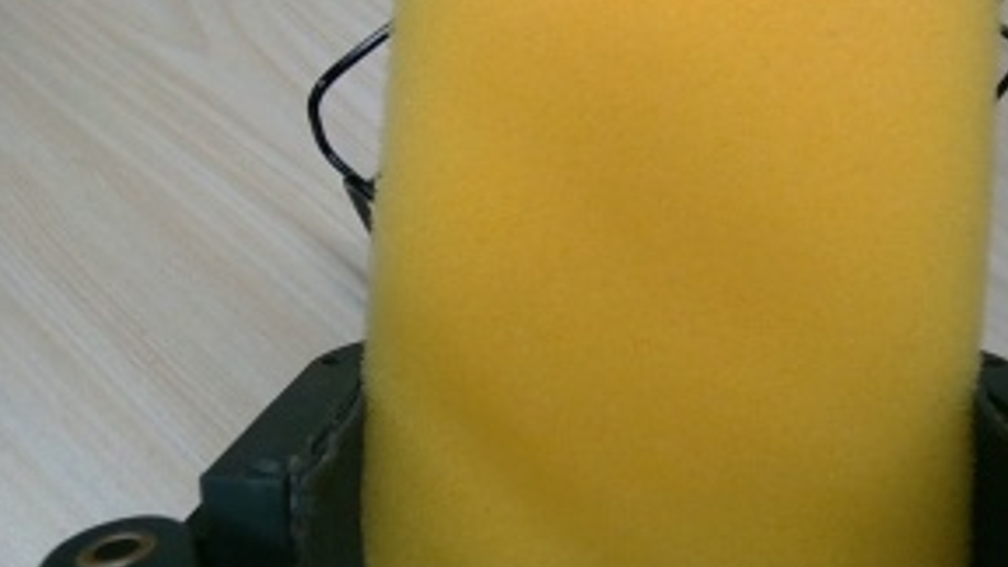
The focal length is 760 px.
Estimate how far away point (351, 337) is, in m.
0.245
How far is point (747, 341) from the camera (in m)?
0.082
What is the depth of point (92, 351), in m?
0.238
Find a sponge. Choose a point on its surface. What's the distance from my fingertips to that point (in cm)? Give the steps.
Where the fingertips would meet: pixel (646, 383), depth ≈ 11.2 cm
Sponge: pixel (677, 246), depth ≈ 8.3 cm
Forward = object depth - fingertip depth = 8.3 - 11.2 = -2.9 cm
Right of the fingertips ≈ 0.1 cm
Down from the fingertips ≈ -1.7 cm
Total distance = sqrt(forward^2 + right^2 + down^2) = sqrt((-2.9)^2 + 0.1^2 + (-1.7)^2) = 3.4 cm
